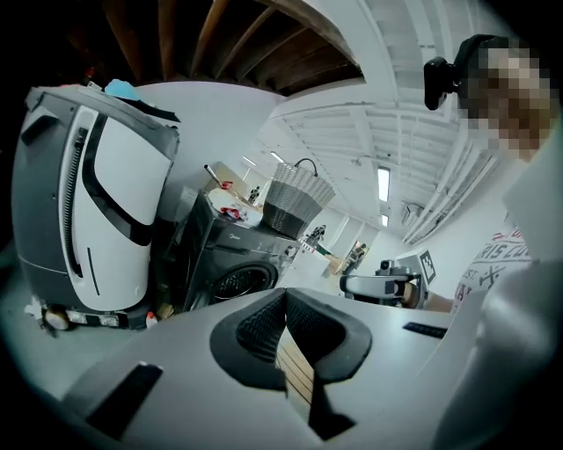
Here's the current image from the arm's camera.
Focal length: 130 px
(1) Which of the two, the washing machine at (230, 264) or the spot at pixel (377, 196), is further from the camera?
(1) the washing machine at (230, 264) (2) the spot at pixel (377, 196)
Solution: 2
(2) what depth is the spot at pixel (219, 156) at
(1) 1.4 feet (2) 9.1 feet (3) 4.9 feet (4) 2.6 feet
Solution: 3
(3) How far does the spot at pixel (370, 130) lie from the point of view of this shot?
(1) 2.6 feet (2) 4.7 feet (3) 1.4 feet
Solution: 2
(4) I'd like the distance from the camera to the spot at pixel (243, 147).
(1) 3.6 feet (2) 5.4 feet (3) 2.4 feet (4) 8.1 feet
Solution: 2
